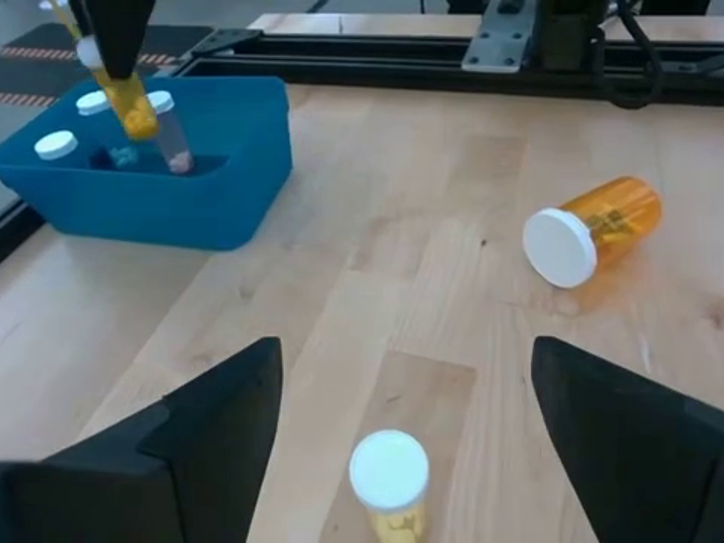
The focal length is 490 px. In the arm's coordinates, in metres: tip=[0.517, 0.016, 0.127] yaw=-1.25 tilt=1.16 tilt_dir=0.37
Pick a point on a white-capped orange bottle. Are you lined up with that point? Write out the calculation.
White-capped orange bottle: pixel (386, 481)
Where the gripper would land if lowered vertically: (418, 484)
Offset right in the image ≈ -0.010 m
Offset up in the image ≈ 0.001 m
Image right, in the arm's axes = (cos(yaw), sin(yaw)) = (cos(-1.25), sin(-1.25)) = (0.315, -0.949)
Image up, in the arm's axes = (-sin(yaw), cos(yaw)) = (0.949, 0.315)
Move = offset right × image right + offset up × image up = -0.010 × (0.315, -0.949) + 0.001 × (0.949, 0.315) = (-0.002, 0.010) m
Goal = tip + move = (0.517, 0.016) + (-0.002, 0.010) = (0.515, 0.026) m
Distance to move = √((-0.002)² + 0.010²) = 0.010 m
Lined up (within 0.02 m)? 0.010 < 0.02, so yes
